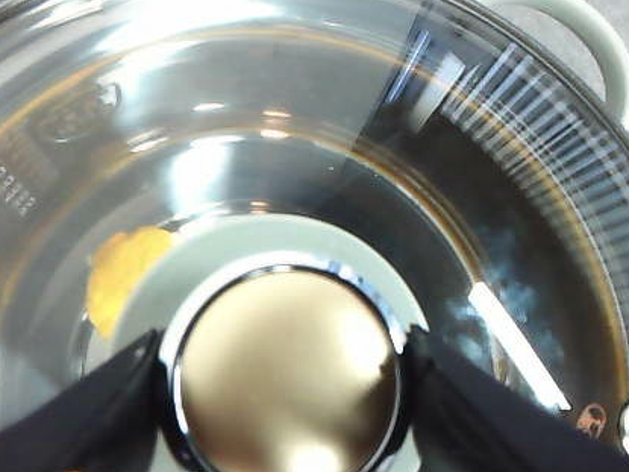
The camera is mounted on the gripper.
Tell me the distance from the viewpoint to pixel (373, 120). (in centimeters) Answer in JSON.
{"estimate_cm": 22.2}
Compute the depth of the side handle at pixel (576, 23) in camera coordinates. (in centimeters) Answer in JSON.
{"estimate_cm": 23.8}
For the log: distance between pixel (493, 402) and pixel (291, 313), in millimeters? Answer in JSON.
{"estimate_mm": 35}
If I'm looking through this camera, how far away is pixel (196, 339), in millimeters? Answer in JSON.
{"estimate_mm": 114}
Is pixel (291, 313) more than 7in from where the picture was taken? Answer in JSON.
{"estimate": false}
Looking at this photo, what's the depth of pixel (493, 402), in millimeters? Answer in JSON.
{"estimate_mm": 100}
